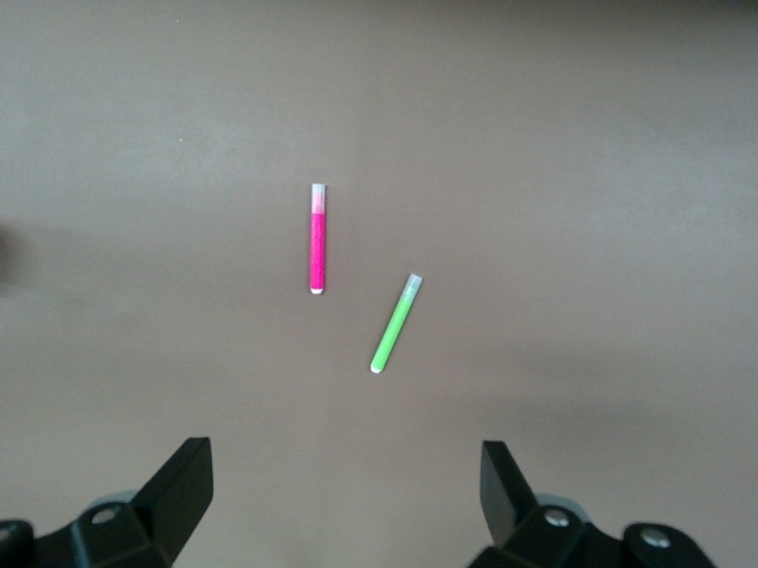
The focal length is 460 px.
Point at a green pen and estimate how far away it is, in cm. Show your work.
Position in the image: (406, 298)
Opposite edges: (374, 371), (417, 275)
Apparent size = √((417 - 374)² + (371 - 275)²) = 105 px
Physical size ≈ 13.2 cm
Depth = focal length · physical size / apparent size = 460 · 13.2 / 105 = 57.8 cm
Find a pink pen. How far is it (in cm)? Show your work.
Position in the image: (316, 188)
Opposite edges: (318, 184), (318, 294)
Apparent size = 294 - 184 = 110 px
Physical size ≈ 13.3 cm
Depth = focal length · physical size / apparent size = 460 · 13.3 / 110 = 55.6 cm
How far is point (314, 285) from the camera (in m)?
0.564
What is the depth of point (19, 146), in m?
0.556
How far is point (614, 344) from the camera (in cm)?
57.1
